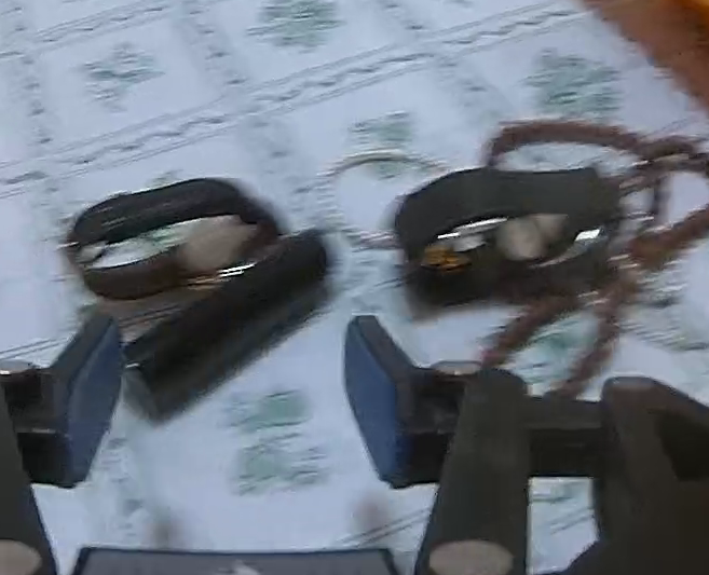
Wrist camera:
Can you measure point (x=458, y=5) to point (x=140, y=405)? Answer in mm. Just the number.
244
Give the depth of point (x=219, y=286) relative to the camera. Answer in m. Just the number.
0.237
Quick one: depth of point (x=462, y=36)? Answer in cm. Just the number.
34.8
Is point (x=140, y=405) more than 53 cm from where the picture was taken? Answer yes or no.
no
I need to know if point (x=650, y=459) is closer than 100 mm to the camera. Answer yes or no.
yes
